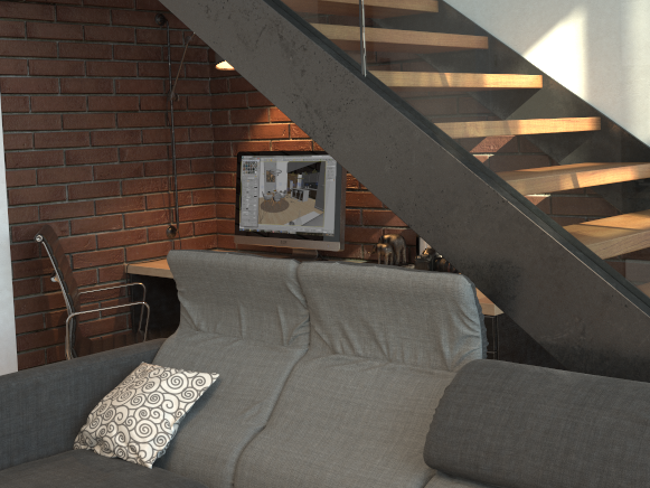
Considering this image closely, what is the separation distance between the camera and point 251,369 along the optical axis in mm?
3172

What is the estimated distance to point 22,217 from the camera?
4560 millimetres

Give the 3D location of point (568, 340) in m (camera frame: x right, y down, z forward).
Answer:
(0.64, 0.26, 2.60)

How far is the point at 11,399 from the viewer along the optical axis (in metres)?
3.13

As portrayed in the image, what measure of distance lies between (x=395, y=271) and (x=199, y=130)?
2.70 metres

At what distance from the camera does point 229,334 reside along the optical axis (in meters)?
3.37

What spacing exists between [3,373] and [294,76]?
2.20 meters

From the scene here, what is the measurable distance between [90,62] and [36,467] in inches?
91.3

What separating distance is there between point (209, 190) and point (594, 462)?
3461 mm

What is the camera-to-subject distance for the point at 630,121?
2458 millimetres

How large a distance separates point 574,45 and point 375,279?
854mm

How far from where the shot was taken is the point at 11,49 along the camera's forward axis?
447cm

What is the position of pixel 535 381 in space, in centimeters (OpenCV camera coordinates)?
(52, 34, 244)

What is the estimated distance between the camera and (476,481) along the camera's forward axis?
2447mm

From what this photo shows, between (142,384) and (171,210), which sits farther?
(171,210)

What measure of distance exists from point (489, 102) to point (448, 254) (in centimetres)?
45

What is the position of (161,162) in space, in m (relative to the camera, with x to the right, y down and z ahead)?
(-0.83, -0.42, 5.10)

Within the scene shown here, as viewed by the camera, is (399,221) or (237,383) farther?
(399,221)

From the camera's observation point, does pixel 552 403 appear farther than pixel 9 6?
No

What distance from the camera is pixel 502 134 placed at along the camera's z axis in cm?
272

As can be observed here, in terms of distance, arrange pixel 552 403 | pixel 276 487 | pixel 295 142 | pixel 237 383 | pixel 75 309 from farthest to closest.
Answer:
pixel 295 142 > pixel 75 309 > pixel 237 383 > pixel 276 487 > pixel 552 403

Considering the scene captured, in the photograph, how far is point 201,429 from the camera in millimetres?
3098

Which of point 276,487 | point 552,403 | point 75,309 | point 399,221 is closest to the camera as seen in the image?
point 552,403
